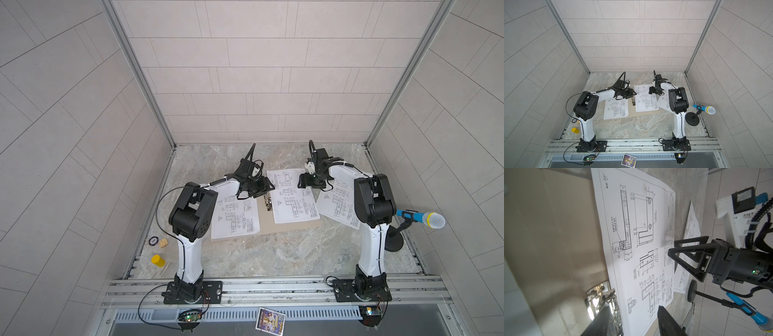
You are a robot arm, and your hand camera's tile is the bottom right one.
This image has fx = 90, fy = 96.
Input: distance from camera to the tan folder located at 554,226?
(a) 8.1 cm
(b) 2.6 cm
(c) 3.8 cm
(d) 5.5 cm
Output: a
Input: Looking at this photo, is the spot at 664,207 farther from the camera than the spot at 738,315?
(a) Yes
(b) No
Output: b
Input: From where this photo was taken, how far away is the spot at 553,320?
(a) 5.1 cm
(b) 8.8 cm
(c) 3.0 cm
(d) 15.1 cm
Output: b
